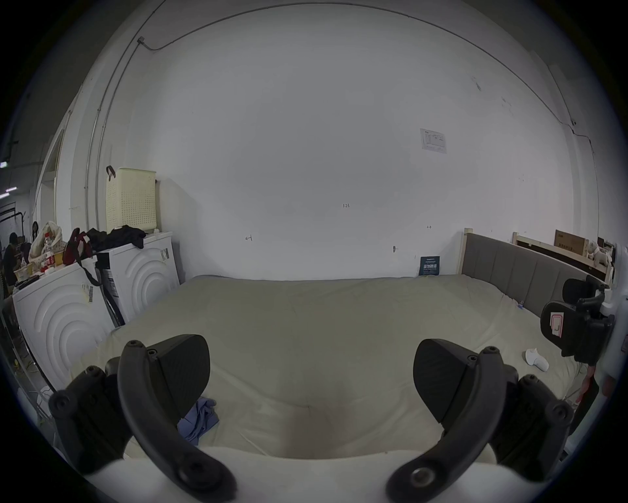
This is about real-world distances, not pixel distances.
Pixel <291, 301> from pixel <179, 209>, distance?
~111.2 cm

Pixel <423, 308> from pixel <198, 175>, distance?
~160.0 cm

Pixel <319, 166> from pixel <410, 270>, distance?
~93.3 cm

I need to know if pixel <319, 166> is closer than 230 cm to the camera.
Yep

